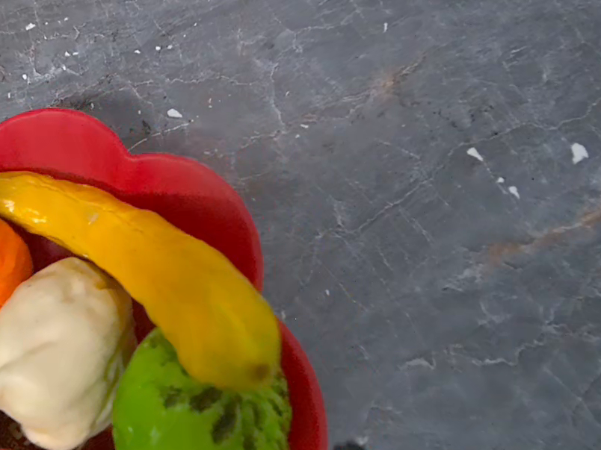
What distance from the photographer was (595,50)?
0.339 metres

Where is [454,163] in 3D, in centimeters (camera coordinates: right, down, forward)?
(7.5, -3.2, 30.8)

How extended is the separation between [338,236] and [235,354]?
5.20 inches

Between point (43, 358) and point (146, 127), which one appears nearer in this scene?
point (43, 358)

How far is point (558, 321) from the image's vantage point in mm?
290

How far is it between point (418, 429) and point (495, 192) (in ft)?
0.391

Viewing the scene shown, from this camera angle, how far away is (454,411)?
271mm

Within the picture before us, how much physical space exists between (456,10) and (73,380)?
0.962 feet

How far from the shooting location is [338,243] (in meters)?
0.286

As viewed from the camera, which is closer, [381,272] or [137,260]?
[137,260]

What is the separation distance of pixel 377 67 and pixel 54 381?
243 mm

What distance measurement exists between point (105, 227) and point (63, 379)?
56 millimetres

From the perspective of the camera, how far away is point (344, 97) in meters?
0.312

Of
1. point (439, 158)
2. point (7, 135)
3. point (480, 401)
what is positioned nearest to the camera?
point (7, 135)

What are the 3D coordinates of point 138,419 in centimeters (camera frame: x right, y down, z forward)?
(-5.1, 5.9, 15.8)

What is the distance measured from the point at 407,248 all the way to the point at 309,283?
0.052 metres

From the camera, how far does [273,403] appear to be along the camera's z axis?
0.568 feet

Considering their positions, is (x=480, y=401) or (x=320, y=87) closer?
(x=480, y=401)

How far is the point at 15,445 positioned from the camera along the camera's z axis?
19.8cm

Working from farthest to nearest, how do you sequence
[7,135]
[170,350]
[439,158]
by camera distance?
1. [439,158]
2. [7,135]
3. [170,350]

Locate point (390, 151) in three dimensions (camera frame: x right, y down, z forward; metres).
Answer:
(0.044, -0.039, 0.305)

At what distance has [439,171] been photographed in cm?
30.5

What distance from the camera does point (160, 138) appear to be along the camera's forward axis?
28.9 centimetres
